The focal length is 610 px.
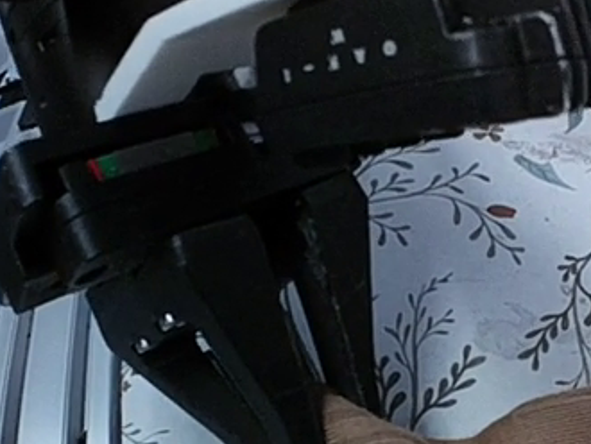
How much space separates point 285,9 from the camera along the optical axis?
94 mm

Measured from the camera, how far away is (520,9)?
0.067 metres

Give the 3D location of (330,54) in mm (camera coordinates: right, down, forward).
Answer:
(5, -23, 83)

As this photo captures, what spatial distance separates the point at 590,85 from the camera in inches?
2.77

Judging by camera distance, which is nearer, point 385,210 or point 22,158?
point 22,158

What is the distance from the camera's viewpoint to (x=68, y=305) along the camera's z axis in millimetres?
241

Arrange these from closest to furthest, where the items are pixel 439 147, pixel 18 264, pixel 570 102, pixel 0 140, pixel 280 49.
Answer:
pixel 570 102 < pixel 280 49 < pixel 18 264 < pixel 439 147 < pixel 0 140

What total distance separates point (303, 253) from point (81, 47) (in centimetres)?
7.4

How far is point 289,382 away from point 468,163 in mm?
159

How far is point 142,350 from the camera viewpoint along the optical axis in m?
0.151

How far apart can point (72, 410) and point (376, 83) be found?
17.5 cm

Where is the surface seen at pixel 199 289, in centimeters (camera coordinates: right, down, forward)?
(-1.9, 1.3, 11.7)

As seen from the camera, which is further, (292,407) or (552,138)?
(552,138)

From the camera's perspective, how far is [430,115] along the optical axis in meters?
0.074

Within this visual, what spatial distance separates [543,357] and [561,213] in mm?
69

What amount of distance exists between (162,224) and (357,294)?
5.1 centimetres

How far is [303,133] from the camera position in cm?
9.2

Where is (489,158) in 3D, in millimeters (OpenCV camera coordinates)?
(83, -29, 255)

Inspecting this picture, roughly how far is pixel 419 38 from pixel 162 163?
0.066m

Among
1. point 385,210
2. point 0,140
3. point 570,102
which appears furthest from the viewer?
point 0,140

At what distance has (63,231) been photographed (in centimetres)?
10.9

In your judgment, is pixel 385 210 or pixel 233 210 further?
pixel 385 210

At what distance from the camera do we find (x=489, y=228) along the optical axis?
0.734 feet
